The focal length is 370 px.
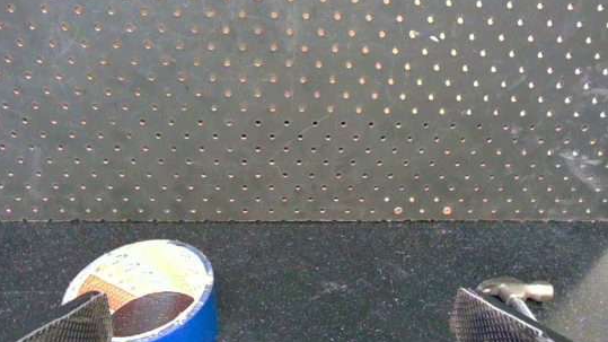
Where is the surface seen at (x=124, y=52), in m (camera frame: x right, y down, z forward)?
(-0.149, -0.098, 0.300)

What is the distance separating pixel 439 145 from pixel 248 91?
0.605ft

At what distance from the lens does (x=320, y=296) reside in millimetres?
294

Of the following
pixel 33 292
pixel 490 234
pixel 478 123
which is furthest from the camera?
pixel 490 234

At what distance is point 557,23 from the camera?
12.71 inches

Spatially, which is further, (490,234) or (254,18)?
(490,234)

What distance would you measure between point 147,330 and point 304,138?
203 millimetres

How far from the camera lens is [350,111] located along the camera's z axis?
33.7 cm

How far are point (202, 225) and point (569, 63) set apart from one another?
36.4cm

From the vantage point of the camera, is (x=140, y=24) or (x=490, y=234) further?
(x=490, y=234)

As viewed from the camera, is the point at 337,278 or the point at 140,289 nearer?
the point at 140,289

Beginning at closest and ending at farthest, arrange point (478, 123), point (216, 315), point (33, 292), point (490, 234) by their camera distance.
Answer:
point (216, 315) → point (33, 292) → point (478, 123) → point (490, 234)

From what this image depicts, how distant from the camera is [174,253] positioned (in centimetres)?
26.3

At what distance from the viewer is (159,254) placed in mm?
262

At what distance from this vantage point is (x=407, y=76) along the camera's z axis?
1.080 feet

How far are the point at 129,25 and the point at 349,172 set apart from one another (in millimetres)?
229

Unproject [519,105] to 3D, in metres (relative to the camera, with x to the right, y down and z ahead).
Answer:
(0.195, -0.059, 0.348)

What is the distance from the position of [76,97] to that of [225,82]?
130 mm

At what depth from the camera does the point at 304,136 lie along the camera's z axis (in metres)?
0.342

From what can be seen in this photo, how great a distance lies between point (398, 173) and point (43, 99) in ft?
1.082

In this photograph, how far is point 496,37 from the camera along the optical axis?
32.3cm

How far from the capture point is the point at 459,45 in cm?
32.3

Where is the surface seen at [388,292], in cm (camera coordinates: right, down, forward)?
(6.9, 9.9, 30.2)
